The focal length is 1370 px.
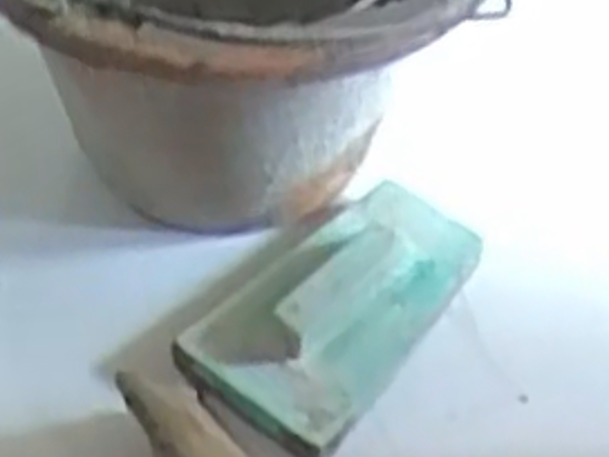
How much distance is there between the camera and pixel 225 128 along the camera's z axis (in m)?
0.613

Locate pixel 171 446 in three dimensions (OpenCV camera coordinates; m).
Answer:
(-0.052, 0.085, 0.539)

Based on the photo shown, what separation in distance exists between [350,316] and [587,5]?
41.0 cm

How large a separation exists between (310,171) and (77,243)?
12.2cm

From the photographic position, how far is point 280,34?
0.535 meters

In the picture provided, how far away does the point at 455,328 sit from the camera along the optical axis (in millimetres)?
661

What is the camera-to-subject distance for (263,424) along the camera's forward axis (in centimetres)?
59.7

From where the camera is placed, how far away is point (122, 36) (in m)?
0.531

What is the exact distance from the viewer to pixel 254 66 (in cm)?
53.2

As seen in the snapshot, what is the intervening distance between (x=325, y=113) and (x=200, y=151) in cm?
6.0

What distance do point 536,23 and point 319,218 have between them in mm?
299

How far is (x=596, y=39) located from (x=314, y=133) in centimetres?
38.9

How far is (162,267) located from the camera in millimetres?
672

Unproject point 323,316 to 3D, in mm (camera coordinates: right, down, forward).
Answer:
(8, 39, 614)

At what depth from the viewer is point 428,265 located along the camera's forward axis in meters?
0.650

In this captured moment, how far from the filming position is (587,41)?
3.129 ft

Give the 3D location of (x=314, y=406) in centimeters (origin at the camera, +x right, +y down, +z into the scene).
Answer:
(0.4, 7.6, 59.5)
